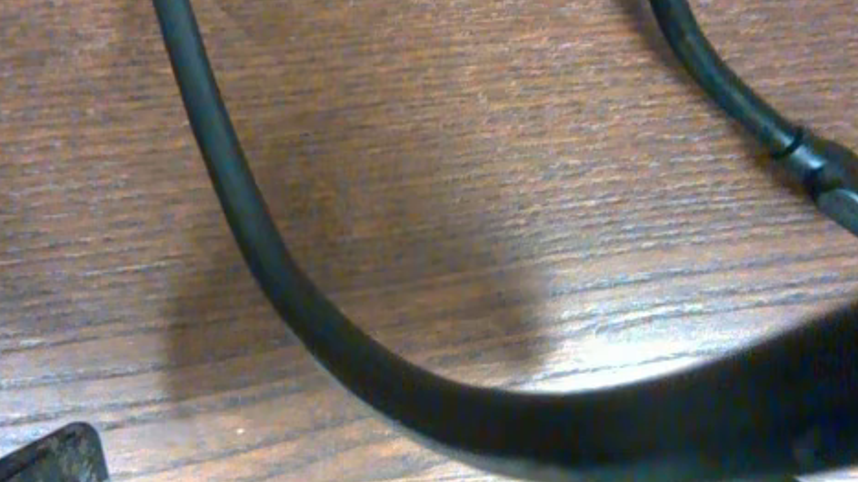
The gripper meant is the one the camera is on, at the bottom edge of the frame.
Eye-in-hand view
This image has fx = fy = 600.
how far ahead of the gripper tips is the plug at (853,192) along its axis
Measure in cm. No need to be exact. Looks like 4 centimeters.
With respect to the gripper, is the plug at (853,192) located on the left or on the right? Right.
